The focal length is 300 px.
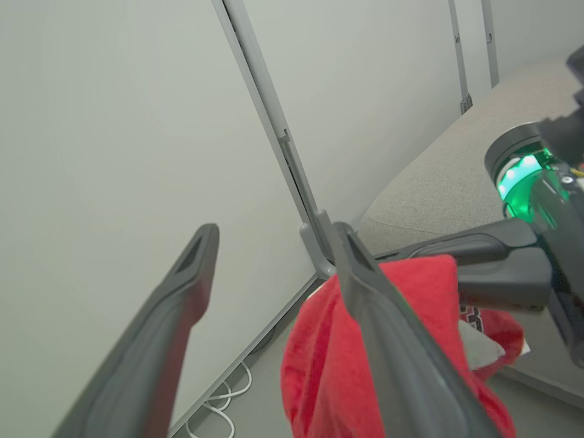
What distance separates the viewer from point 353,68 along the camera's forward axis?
2.982ft

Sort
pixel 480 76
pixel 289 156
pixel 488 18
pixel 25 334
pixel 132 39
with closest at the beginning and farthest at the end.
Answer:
pixel 25 334 → pixel 132 39 → pixel 289 156 → pixel 488 18 → pixel 480 76

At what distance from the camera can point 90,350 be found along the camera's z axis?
526 mm

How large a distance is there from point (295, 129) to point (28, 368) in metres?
0.742

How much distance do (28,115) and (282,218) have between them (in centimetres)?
55.8

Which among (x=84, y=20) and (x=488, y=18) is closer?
(x=84, y=20)

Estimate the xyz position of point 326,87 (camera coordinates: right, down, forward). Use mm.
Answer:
(103, -382, 847)

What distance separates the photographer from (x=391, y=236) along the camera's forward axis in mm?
536

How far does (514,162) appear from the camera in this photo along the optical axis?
147 mm

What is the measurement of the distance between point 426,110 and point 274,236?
902mm

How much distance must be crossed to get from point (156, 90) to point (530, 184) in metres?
0.604

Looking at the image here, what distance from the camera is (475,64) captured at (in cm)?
130.8

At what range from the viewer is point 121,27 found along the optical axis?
50.2 centimetres

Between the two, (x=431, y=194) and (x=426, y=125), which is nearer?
(x=431, y=194)

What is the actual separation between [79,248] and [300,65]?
66.7cm

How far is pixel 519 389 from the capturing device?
53.5 centimetres

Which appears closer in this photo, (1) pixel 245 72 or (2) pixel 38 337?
(2) pixel 38 337

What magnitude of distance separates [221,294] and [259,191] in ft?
0.864

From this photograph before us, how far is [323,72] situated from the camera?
2.723 ft

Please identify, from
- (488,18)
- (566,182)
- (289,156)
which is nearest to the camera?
(566,182)

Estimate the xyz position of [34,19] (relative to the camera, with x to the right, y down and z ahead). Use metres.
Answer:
(-0.402, -0.312, 0.419)

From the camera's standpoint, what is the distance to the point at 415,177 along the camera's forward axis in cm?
61.0

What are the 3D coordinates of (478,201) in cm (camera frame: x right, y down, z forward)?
(28.8, -2.7, 46.0)
